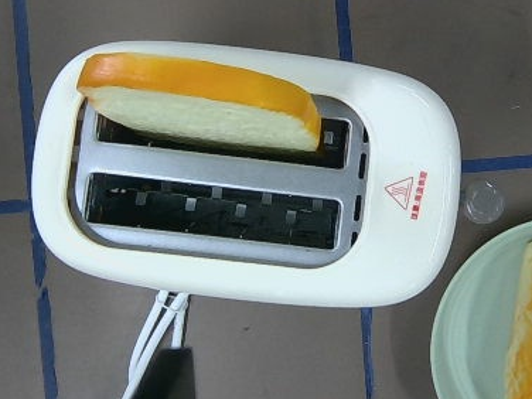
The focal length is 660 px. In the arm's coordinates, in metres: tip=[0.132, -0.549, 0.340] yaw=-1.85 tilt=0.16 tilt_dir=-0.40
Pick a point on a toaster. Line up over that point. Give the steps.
Toaster: at (345, 222)
Spot straight below the gripper: (360, 250)
Error right in the image ≈ -0.007 m
Error up in the image ≈ 0.014 m
Image right, in the arm's axes = (cos(yaw), sin(yaw)) = (cos(-1.85), sin(-1.85)) = (-0.276, -0.961)
Image up, in the arm's axes = (-sin(yaw), cos(yaw)) = (0.961, -0.276)
Move = error right * image right + error up * image up = -0.007 * (-0.276, -0.961) + 0.014 * (0.961, -0.276) = (0.015, 0.003) m
Goal = tip + move = (0.132, -0.549) + (0.015, 0.003) = (0.147, -0.546) m
Distance to move = sqrt(0.015^2 + 0.003^2) = 0.015 m
Lined up before moving (within 0.02 m)? 0.015 < 0.02, so yes
